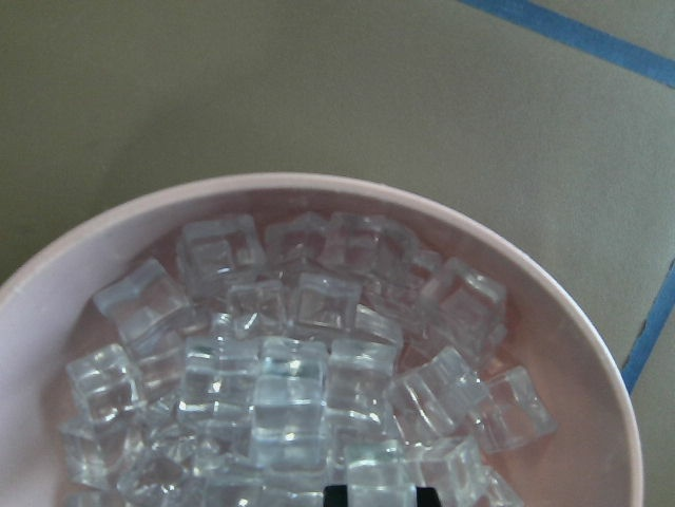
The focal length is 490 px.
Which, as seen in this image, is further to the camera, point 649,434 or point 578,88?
point 649,434

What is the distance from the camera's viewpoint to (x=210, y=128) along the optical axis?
0.208 meters

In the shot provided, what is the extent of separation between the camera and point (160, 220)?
133mm

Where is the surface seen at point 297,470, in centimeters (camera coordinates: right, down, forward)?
(-1.4, 7.3, 16.3)

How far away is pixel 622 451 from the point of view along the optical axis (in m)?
0.140

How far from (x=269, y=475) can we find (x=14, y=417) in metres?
0.085

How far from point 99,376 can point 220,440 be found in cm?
4.9

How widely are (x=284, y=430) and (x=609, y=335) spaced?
0.169 m

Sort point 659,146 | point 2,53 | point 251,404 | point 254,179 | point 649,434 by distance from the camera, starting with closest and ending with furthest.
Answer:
point 254,179
point 251,404
point 2,53
point 659,146
point 649,434

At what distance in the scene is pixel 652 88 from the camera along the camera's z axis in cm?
21.4

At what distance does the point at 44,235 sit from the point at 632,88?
26.6 cm

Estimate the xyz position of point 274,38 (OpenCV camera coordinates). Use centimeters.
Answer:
(-2.7, -8.8, 20.2)

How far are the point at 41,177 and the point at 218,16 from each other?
10.2cm

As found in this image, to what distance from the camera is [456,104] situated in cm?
21.1

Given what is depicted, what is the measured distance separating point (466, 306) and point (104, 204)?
0.157m

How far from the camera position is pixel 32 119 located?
0.668 ft

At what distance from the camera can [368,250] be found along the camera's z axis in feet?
0.542

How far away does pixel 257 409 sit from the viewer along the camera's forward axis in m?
0.155

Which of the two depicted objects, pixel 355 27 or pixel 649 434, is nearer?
pixel 355 27

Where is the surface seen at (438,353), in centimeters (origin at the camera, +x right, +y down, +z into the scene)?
(3.6, 3.7, 17.7)

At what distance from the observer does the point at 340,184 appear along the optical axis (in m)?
0.117

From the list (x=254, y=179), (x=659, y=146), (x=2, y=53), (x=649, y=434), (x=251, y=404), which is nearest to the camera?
(x=254, y=179)
